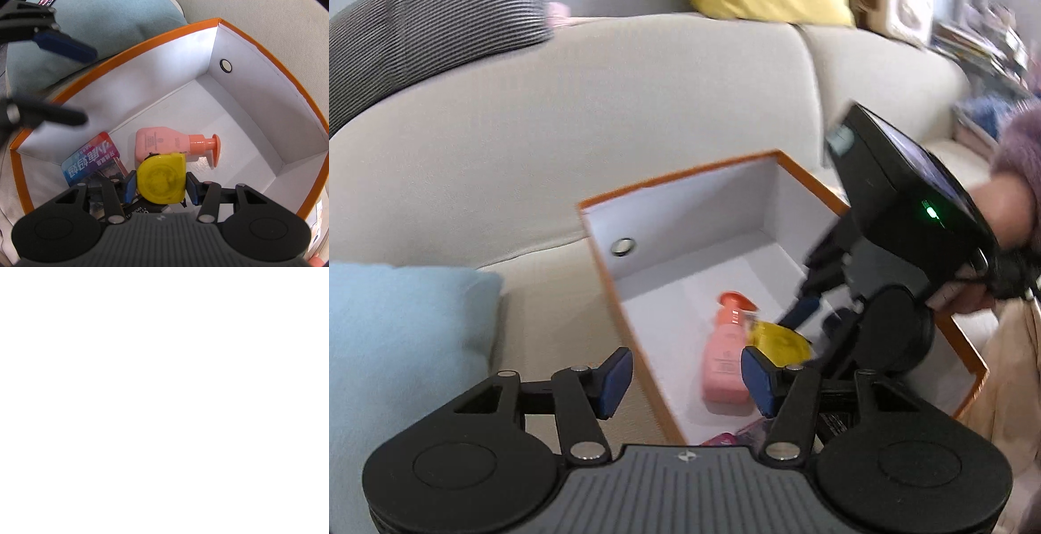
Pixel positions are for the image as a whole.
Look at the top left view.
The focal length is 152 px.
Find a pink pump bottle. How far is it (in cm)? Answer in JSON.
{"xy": [162, 144], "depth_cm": 16.9}
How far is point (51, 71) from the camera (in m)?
0.224
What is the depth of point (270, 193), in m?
0.165
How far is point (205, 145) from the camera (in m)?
0.173
